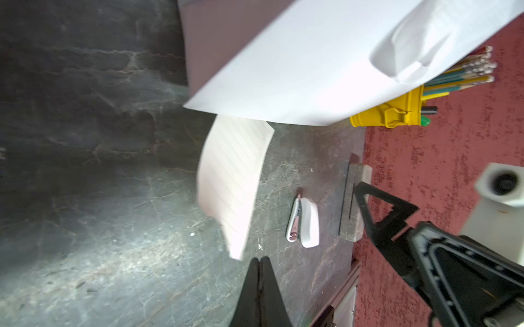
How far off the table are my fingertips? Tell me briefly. I'd estimate 8 centimetres.
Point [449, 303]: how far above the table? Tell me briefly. It's 16 centimetres up.
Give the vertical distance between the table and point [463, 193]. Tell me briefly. It's 20 centimetres up.
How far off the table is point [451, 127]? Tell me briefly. It's 16 centimetres up.
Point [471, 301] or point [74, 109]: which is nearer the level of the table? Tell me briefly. It's point [74, 109].
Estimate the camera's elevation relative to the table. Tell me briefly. It's 14 centimetres up.
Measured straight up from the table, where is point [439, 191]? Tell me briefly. It's 16 centimetres up.
